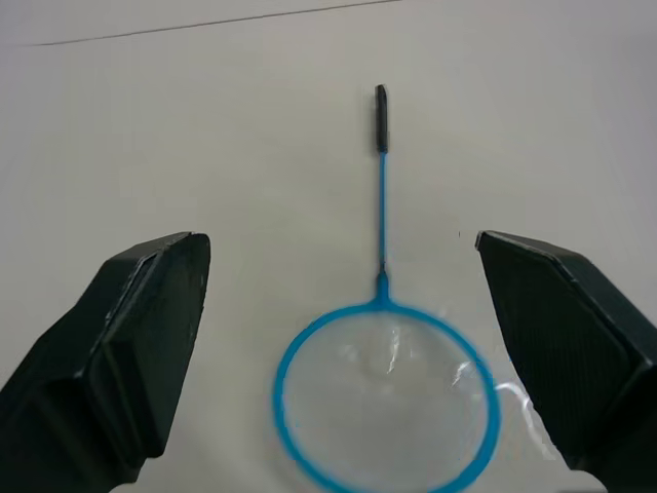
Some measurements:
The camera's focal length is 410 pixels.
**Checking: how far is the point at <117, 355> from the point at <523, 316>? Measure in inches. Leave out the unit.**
2.9

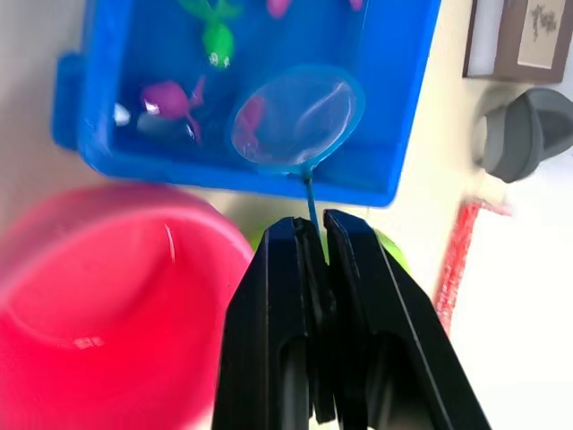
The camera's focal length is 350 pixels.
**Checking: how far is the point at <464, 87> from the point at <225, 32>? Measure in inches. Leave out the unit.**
11.8

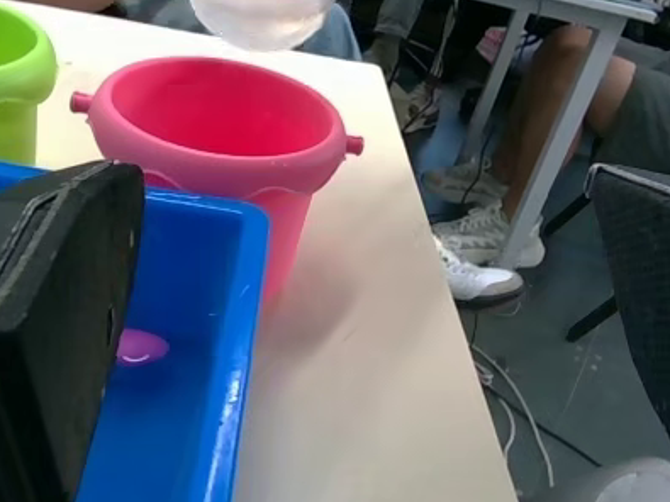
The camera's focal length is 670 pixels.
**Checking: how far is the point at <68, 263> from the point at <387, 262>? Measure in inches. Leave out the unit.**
12.7

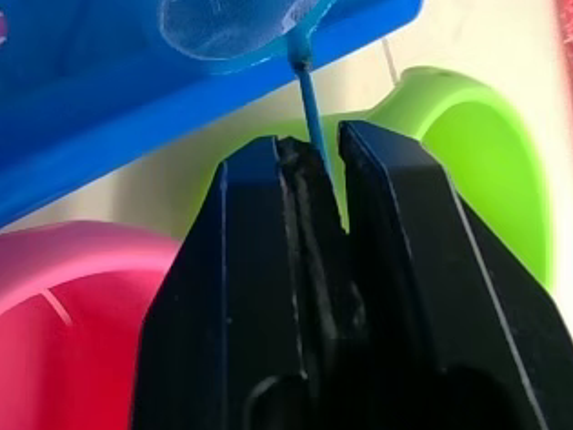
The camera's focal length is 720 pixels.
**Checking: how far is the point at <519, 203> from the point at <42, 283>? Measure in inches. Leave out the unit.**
7.8

